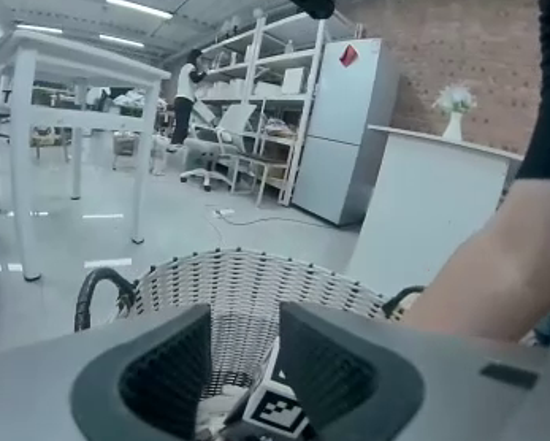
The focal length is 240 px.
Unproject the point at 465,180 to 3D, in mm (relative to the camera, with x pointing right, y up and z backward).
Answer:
(670, 119, -730)

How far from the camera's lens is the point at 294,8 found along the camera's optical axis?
2.600m

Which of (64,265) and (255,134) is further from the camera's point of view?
(255,134)

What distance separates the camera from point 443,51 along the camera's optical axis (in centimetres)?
160.5

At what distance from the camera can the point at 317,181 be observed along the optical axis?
6.721 ft

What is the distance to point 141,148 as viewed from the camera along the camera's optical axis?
2.868ft

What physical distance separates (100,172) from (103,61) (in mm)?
1769

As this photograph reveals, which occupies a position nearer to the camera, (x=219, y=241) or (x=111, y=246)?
(x=111, y=246)

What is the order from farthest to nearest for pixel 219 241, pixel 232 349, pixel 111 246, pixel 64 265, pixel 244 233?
pixel 244 233, pixel 219 241, pixel 111 246, pixel 64 265, pixel 232 349

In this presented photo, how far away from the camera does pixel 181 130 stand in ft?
9.280

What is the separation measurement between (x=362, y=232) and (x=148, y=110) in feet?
3.604

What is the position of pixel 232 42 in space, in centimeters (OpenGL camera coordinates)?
(-54.5, 248.0, -272.3)

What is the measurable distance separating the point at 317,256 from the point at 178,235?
2.654ft

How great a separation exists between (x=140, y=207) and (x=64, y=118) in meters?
0.509

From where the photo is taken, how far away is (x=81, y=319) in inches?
5.12

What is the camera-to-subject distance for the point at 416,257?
93.7 centimetres

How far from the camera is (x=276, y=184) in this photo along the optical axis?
7.702 feet

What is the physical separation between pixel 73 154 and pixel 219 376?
58.03 inches

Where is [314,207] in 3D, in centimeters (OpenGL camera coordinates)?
(34.9, 11.4, -210.0)

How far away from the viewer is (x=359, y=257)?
1155mm

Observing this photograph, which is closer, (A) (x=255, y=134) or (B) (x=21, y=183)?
(B) (x=21, y=183)

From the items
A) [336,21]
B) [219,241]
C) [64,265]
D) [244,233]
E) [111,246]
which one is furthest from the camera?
[336,21]

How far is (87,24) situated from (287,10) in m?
4.385
